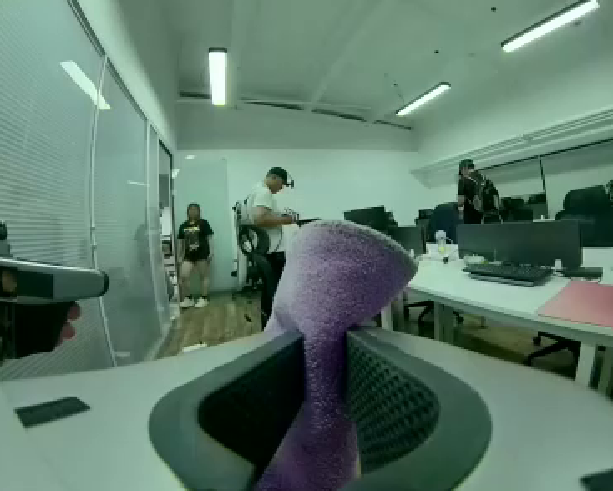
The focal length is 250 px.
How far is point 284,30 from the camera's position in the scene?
251.7cm

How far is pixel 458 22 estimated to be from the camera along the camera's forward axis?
2070mm

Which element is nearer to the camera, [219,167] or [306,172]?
[219,167]

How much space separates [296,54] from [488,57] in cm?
293.4

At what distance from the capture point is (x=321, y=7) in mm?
2120

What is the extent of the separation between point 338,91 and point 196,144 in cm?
268.4

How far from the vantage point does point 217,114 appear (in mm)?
4003

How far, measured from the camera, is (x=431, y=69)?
10.323 ft

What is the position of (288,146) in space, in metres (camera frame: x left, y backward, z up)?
(0.357, -4.382, 1.806)

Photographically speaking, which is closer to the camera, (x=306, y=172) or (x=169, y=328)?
(x=169, y=328)

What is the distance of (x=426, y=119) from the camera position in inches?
186.89

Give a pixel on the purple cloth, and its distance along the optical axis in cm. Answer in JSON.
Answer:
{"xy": [328, 314], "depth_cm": 10.4}

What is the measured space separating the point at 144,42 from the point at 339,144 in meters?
3.710

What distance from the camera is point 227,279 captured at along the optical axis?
160.75 inches

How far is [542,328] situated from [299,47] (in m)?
3.859

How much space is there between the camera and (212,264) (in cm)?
400.7

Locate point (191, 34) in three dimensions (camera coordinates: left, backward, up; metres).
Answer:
(1.589, -2.477, 2.681)
